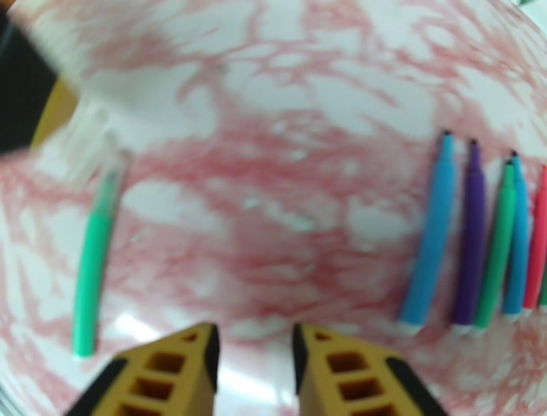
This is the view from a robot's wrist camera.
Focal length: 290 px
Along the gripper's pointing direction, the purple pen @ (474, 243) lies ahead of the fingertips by 4.4 cm.
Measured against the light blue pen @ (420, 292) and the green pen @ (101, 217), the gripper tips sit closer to the light blue pen.
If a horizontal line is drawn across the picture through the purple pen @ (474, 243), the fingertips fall below it.
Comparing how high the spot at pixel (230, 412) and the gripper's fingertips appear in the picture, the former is lower.
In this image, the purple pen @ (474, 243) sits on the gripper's right.
